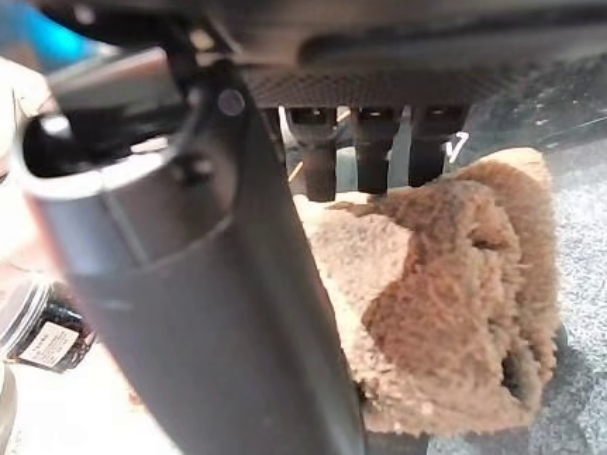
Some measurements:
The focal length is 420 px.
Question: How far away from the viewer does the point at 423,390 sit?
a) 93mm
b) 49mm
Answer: a

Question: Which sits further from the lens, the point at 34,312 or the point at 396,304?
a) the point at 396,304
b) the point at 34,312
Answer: b

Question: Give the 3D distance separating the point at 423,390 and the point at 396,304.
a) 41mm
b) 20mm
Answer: b

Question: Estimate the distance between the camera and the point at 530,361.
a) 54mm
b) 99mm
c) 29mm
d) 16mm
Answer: b

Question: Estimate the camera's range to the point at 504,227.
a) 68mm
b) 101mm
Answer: b

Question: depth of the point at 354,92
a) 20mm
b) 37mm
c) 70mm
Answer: c

